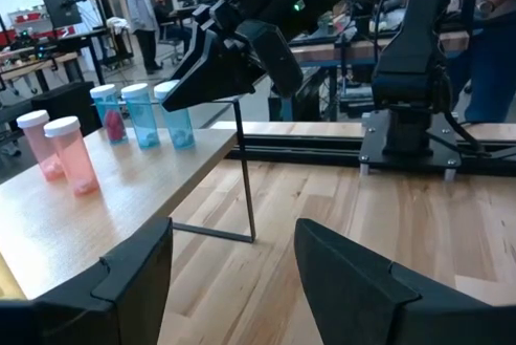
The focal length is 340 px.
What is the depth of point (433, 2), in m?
0.41
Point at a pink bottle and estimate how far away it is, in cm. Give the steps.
Location: (62, 131)
Edge pixels: (59, 119), (84, 194)
Apparent size = sqrt((84 - 59)^2 + (194 - 119)^2) = 79 px
Real size: about 6.4 cm
Depth = focal length * real size / apparent size = 340 * 6.4 / 79 = 27.5 cm
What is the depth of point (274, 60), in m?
0.24
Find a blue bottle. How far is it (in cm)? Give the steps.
Location: (136, 92)
Edge pixels: (133, 85), (147, 147)
Apparent size = sqrt((147 - 133)^2 + (147 - 85)^2) = 64 px
Real size: about 6.2 cm
Depth = focal length * real size / apparent size = 340 * 6.2 / 64 = 32.9 cm
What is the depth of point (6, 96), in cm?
323.8
